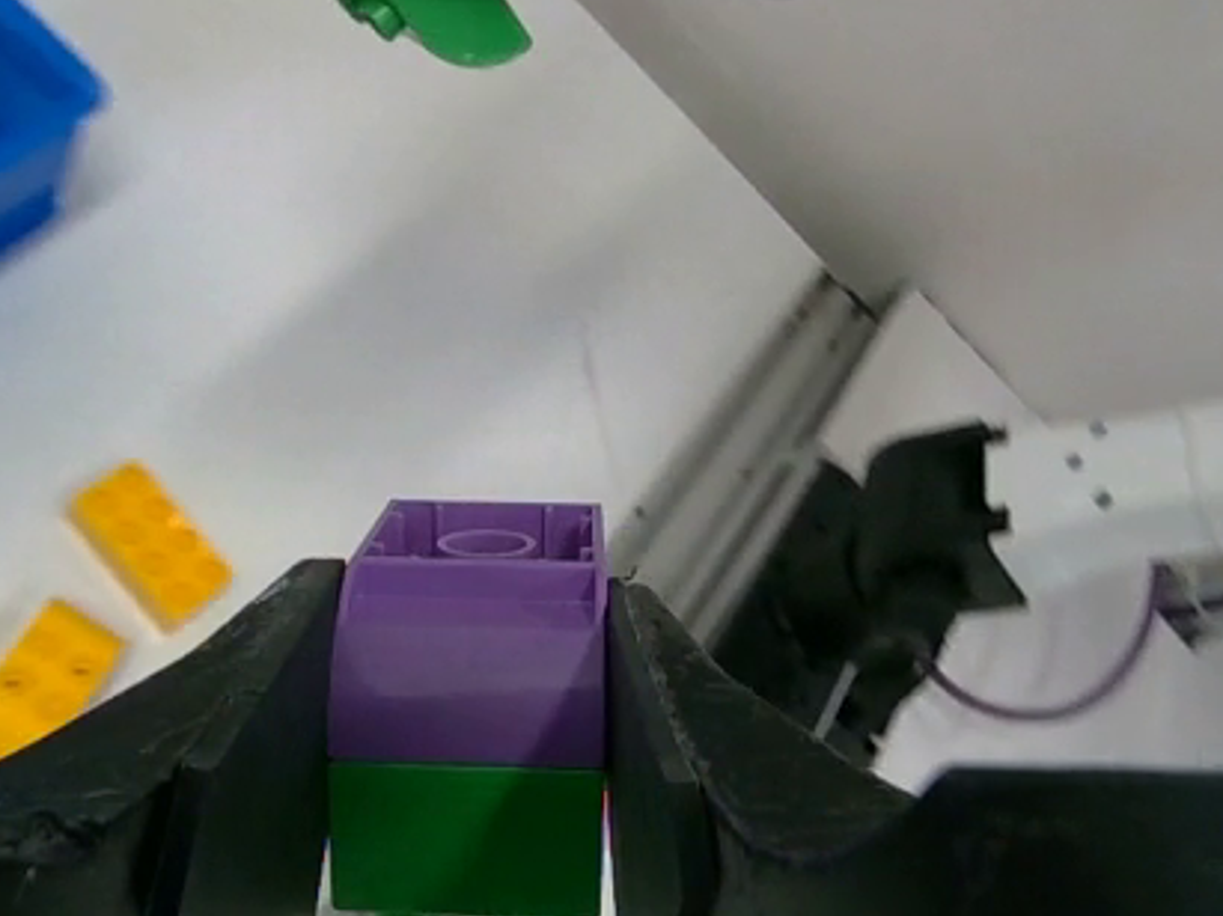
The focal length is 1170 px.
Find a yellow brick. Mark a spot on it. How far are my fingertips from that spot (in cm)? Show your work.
Where the fingertips would meet: at (470, 599), depth ≈ 14.9 cm
Yellow brick: at (123, 515), depth ≈ 45.7 cm
Ahead = object depth − fingertip depth = 45.7 − 14.9 = 30.8 cm
Right of the fingertips ≈ -14.8 cm
Down from the fingertips ≈ 0.2 cm
Straight-line distance = √(ahead² + right² + down²) = √(30.8² + (-14.8)² + 0.2²) = 34.2 cm
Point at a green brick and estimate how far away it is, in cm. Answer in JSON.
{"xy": [474, 843], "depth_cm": 13.6}
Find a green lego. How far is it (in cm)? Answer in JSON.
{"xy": [462, 19], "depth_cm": 23.5}
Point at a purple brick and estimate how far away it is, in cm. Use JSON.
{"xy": [468, 649], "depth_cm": 13.3}
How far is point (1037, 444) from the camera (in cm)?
50.4
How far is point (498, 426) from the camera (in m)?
0.591
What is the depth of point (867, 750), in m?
0.626
